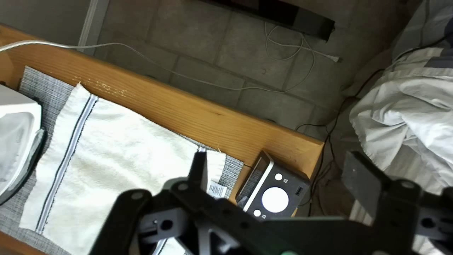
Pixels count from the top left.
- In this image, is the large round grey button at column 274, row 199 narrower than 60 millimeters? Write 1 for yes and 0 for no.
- 1
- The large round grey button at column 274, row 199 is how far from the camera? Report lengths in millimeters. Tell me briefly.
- Approximately 394 millimeters.
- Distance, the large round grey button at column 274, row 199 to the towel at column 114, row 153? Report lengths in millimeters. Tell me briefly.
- About 302 millimeters, straight-line.
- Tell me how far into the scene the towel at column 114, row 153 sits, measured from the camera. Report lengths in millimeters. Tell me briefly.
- Somewhere near 482 millimeters.
